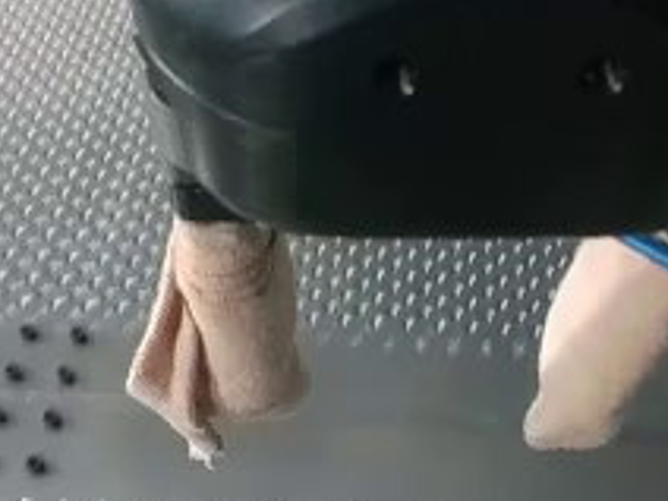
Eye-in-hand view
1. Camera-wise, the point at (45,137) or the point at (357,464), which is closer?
the point at (357,464)
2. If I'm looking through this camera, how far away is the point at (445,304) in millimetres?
roughly 608 mm
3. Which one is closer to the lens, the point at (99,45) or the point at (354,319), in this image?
the point at (354,319)
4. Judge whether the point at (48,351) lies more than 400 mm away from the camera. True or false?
true
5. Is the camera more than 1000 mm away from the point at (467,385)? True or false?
false
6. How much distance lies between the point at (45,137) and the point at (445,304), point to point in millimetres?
roughly 329 mm
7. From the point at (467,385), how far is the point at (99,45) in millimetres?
roughly 438 mm
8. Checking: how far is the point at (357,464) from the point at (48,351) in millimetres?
roughly 202 mm
